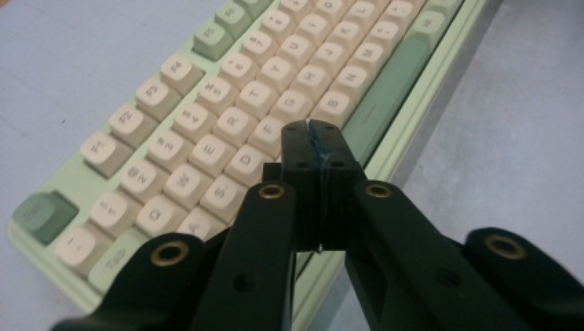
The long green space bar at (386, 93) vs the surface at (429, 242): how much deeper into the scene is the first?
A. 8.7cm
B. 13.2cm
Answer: A. 8.7cm
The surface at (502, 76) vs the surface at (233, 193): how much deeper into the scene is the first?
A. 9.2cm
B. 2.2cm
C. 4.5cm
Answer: C. 4.5cm
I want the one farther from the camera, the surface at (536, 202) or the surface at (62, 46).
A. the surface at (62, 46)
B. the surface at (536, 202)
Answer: A. the surface at (62, 46)
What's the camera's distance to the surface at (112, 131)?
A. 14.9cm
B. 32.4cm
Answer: A. 14.9cm
